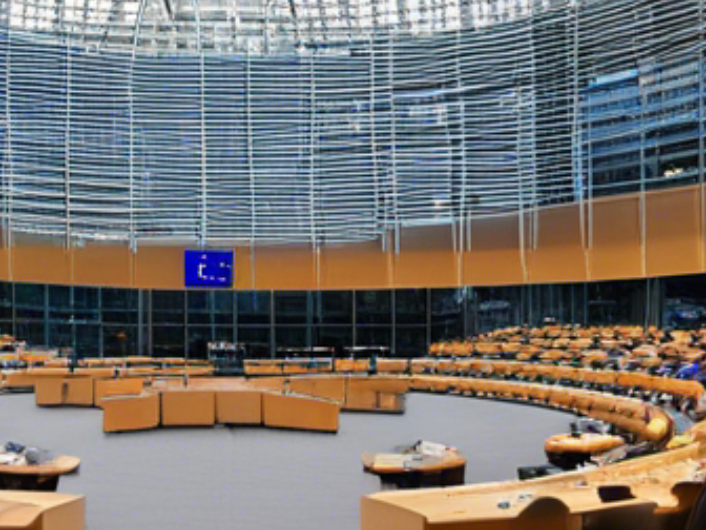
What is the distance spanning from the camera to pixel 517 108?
28301 millimetres

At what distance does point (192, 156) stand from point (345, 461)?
2061 centimetres

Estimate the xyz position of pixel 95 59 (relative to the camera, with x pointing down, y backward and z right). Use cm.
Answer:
(-694, -2855, -871)

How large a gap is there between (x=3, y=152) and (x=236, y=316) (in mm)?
9495

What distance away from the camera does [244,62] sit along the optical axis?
2984cm

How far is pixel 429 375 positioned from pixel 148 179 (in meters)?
12.5

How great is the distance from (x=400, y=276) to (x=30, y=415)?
16.4m

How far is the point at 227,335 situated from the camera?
29.6 meters

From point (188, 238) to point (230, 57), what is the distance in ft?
21.1

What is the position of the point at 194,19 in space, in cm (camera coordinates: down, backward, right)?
(-883, -3091, -574)

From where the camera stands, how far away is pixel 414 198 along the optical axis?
1158 inches

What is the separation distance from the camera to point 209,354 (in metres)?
28.5

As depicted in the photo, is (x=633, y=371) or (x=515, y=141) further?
(x=515, y=141)

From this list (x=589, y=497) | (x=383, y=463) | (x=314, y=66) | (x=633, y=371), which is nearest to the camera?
(x=589, y=497)

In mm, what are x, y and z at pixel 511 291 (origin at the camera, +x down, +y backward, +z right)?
(847, -28158, 4941)

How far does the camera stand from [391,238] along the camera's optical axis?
29.6 m

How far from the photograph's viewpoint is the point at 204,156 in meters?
29.4

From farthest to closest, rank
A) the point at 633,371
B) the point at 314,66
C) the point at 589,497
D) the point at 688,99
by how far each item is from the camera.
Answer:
the point at 314,66 > the point at 688,99 > the point at 633,371 > the point at 589,497

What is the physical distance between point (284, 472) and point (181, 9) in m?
25.5

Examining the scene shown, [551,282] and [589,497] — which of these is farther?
[551,282]

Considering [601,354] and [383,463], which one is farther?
[601,354]

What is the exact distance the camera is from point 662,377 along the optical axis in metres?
15.5

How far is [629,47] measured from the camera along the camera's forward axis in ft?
84.8
